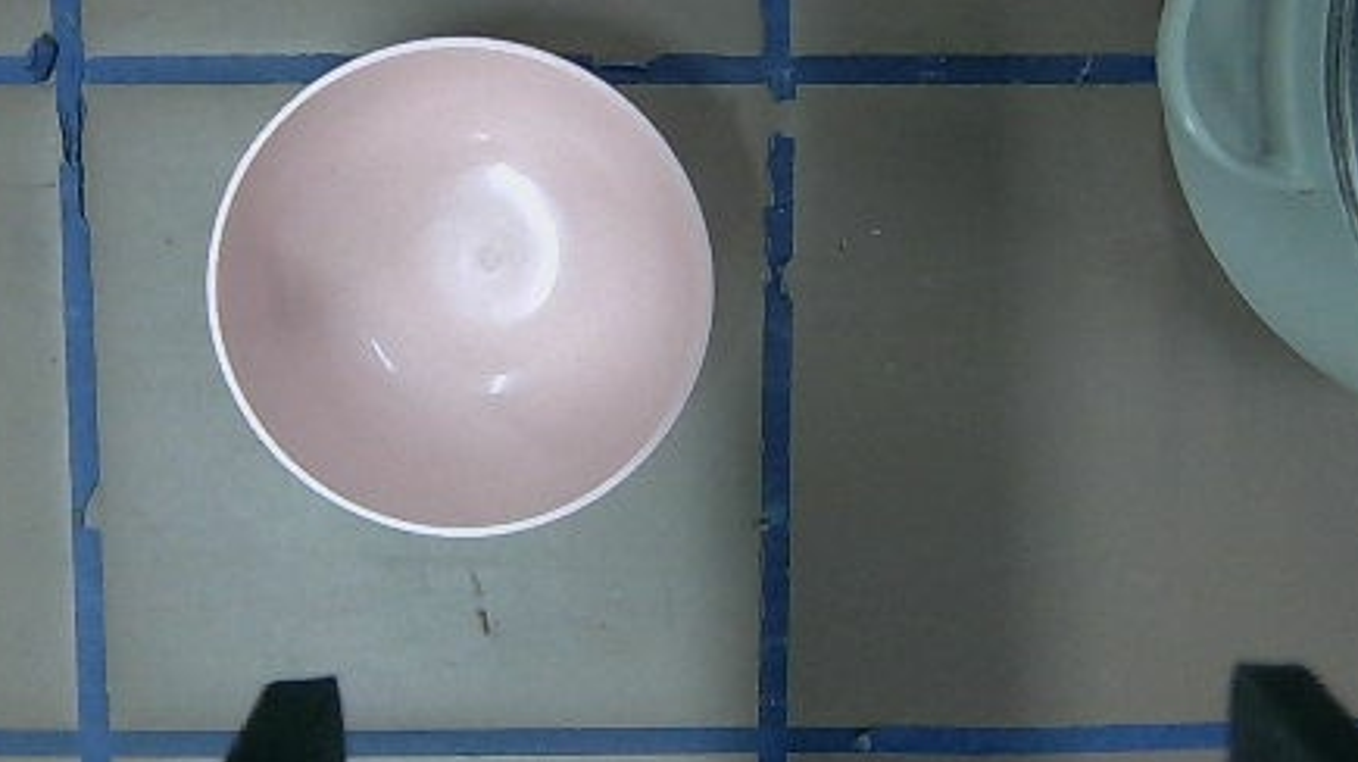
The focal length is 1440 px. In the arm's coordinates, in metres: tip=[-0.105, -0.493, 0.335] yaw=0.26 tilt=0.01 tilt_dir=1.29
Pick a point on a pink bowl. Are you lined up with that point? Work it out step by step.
Pink bowl: at (457, 282)
Spot straight below the gripper: (700, 295)
Gap right in the image ~ -0.081 m
Gap up in the image ~ -0.003 m
Image right, in the arm's axes = (cos(yaw), sin(yaw)) = (cos(0.26), sin(0.26)) = (0.966, 0.257)
Image up, in the arm's axes = (-sin(yaw), cos(yaw)) = (-0.257, 0.966)
Move = gap right * image right + gap up * image up = -0.081 * (0.966, 0.257) + (-0.003) * (-0.257, 0.966) = (-0.077, -0.024) m
New position = tip + move = (-0.105, -0.493) + (-0.077, -0.024) = (-0.182, -0.517) m
Distance to move = sqrt((-0.077)**2 + (-0.024)**2) = 0.081 m
Lined up (within 0.02 m)? 0.081 >= 0.02, so no
